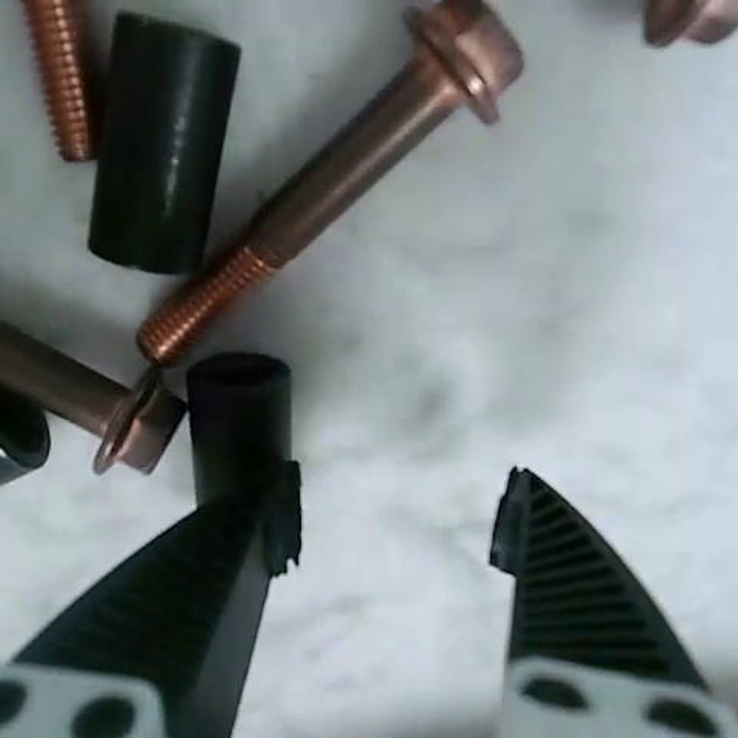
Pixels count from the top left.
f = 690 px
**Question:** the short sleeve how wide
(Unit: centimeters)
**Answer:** 1.7 centimeters

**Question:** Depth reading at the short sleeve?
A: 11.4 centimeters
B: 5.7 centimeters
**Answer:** A

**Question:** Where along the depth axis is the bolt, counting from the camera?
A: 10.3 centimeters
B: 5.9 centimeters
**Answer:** A

